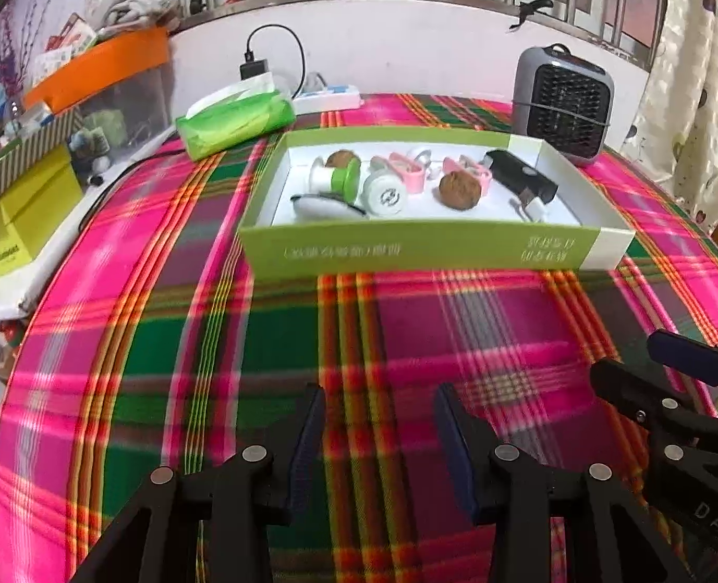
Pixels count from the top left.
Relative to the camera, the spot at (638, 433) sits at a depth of 99 millimetres.
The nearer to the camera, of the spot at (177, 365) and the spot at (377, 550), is the spot at (377, 550).
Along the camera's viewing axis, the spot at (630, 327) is 143 millimetres out.
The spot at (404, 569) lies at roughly 79 millimetres from the camera.
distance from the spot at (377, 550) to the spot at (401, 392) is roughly 66 millimetres
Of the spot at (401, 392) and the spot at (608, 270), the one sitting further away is the spot at (608, 270).
